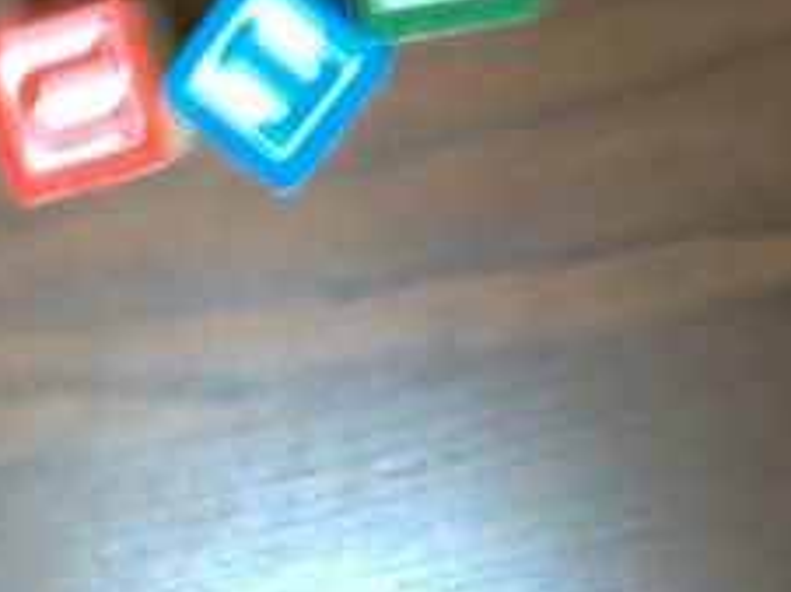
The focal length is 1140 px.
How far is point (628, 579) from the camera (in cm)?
24.9
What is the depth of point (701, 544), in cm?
24.5
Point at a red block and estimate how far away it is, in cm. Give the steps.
Position in the image: (85, 134)
Endpoints: (45, 8), (103, 188)
Span in the image = √((103 - 45)² + (188 - 8)²) = 189 px
Actual span ≈ 3.3 cm
Depth = focal length × actual span / span in the image = 1140 × 3.3 / 189 = 19.9 cm
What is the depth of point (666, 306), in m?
0.23
